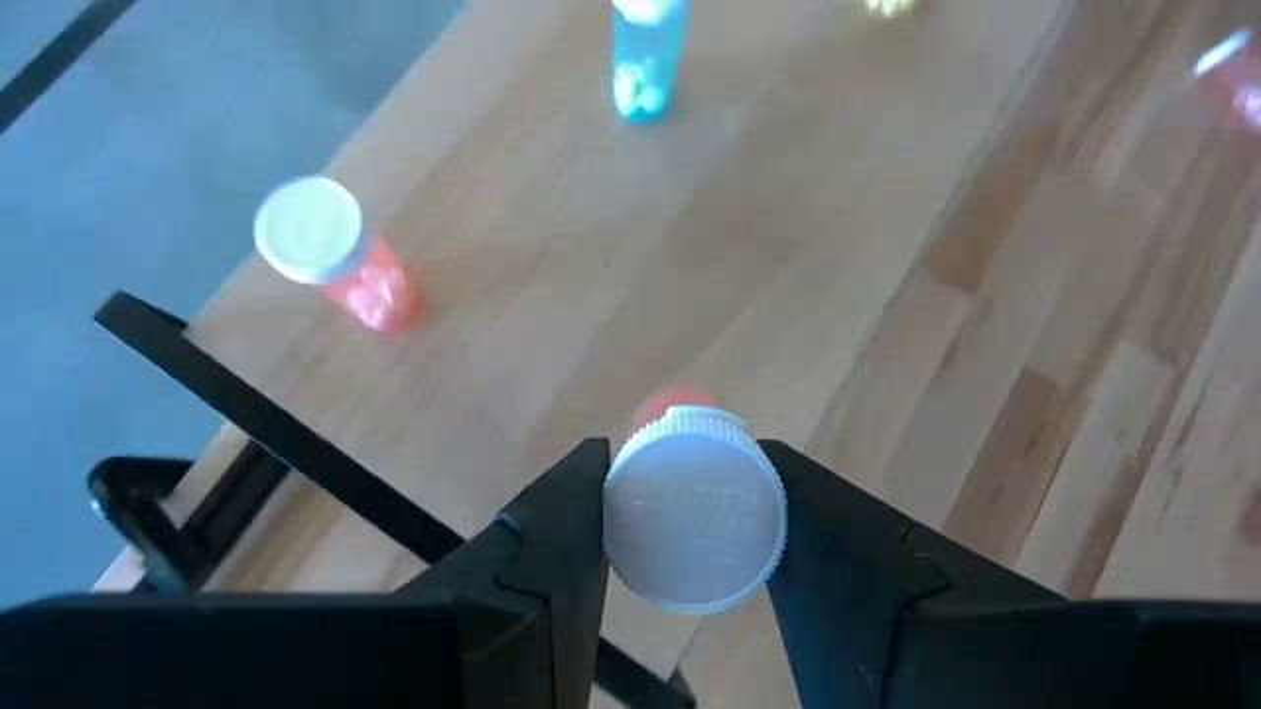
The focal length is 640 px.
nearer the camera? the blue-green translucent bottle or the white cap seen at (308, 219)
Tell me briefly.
Going with the white cap.
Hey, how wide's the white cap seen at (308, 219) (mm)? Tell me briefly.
roughly 26 mm
